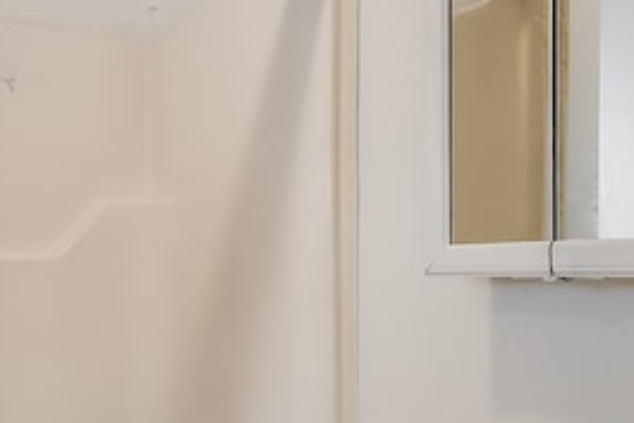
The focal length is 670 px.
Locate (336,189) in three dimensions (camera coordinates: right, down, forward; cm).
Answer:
(3, -4, 129)

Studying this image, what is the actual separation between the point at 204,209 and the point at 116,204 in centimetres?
30

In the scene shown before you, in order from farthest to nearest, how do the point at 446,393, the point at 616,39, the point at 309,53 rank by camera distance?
the point at 309,53 → the point at 446,393 → the point at 616,39

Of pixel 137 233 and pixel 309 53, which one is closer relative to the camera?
pixel 309 53

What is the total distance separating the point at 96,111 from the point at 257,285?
2.37 feet

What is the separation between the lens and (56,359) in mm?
1655

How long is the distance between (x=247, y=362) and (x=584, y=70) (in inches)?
35.8

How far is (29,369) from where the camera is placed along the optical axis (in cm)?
161

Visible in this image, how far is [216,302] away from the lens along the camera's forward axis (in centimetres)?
161

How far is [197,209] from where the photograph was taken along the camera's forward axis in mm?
1696

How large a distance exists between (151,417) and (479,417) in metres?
1.05

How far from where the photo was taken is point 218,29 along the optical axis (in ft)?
5.46

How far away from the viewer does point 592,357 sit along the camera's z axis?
0.90 m

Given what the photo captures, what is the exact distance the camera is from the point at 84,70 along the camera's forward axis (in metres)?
1.80

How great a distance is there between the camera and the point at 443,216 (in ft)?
3.25

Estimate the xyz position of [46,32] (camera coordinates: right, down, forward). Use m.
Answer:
(-0.72, -0.48, 1.74)

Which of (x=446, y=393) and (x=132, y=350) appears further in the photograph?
(x=132, y=350)

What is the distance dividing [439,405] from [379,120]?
0.49 meters

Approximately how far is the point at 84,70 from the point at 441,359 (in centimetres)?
126

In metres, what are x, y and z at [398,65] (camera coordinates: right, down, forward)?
(0.12, -0.24, 1.21)

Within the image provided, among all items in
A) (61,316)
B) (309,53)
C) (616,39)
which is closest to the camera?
(616,39)

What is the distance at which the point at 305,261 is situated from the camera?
137 cm

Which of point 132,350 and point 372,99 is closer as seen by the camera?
point 372,99
